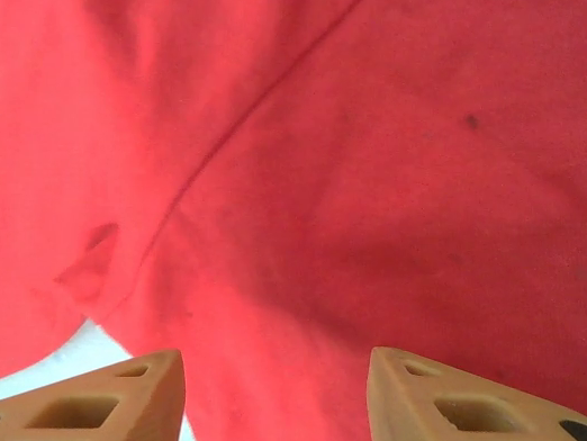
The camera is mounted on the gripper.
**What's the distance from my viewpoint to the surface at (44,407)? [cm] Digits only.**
6.7

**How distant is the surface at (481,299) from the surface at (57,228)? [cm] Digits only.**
15.2

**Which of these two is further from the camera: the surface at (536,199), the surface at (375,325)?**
surface at (375,325)

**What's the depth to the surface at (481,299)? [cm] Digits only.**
10.3

